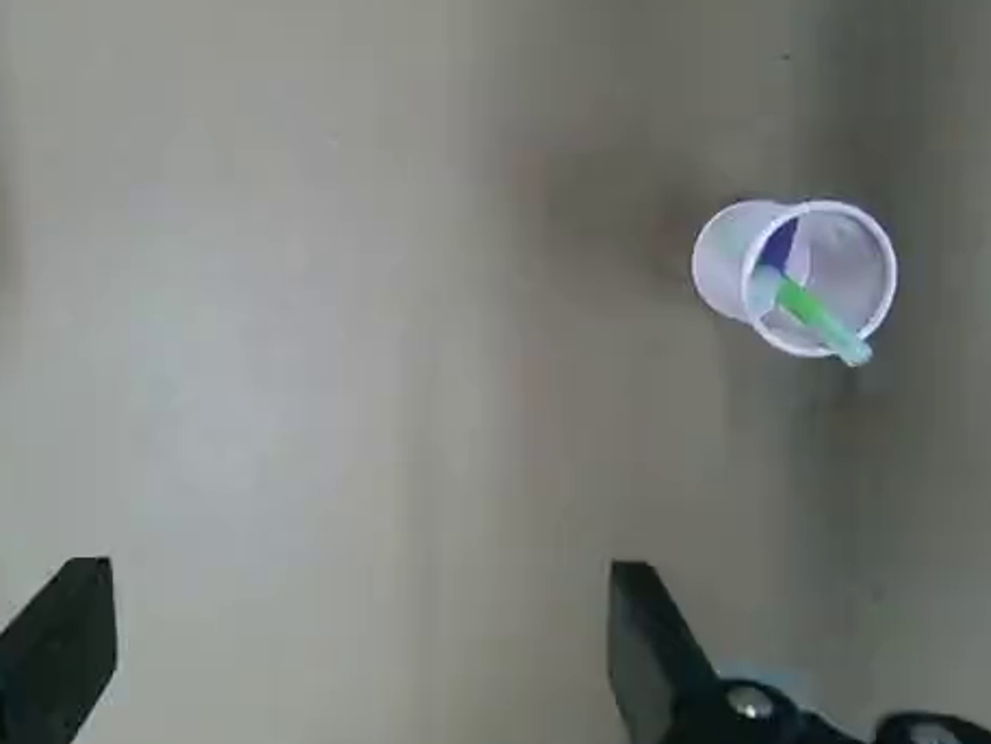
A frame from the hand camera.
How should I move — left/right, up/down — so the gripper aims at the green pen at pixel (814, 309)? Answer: right 23.4cm and up 0.4cm
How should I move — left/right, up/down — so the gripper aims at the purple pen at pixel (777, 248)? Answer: right 23.1cm and up 3.6cm
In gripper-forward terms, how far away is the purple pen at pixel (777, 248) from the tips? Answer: 38.1cm
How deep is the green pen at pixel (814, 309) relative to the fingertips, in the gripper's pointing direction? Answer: 33.2cm
